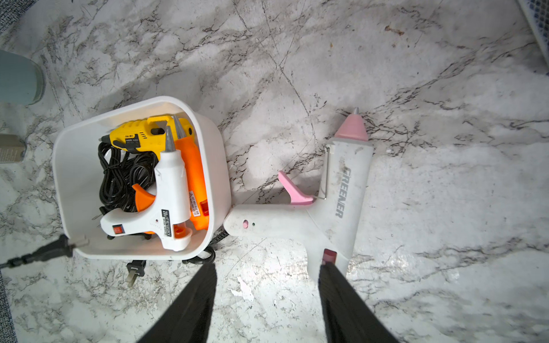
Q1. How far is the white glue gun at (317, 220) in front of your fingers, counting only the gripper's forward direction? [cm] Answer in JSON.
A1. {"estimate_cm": 8.4}

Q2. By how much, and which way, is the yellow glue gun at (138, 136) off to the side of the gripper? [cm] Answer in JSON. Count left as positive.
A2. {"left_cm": 16.0}

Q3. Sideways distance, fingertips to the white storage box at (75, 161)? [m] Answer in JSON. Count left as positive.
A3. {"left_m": 0.282}

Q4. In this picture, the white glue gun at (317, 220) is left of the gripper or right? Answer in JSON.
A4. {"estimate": "right"}

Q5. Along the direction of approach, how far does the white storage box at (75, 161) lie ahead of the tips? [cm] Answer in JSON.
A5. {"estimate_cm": 18.8}

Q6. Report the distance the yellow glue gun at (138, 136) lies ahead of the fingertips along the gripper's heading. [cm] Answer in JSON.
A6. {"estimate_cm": 16.1}

